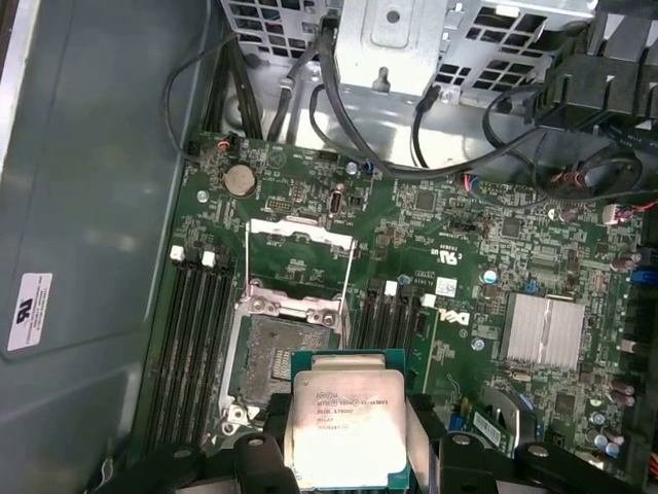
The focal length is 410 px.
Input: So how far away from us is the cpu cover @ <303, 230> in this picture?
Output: Depth: 26.9 cm.
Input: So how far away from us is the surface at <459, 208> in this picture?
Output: Depth: 26.8 cm.
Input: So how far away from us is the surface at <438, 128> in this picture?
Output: Depth: 28.4 cm.
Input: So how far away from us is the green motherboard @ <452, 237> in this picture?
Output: Depth: 26.7 cm.
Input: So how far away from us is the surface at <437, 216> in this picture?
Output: Depth: 26.8 cm.
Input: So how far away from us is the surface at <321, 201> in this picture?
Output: Depth: 27.1 cm.
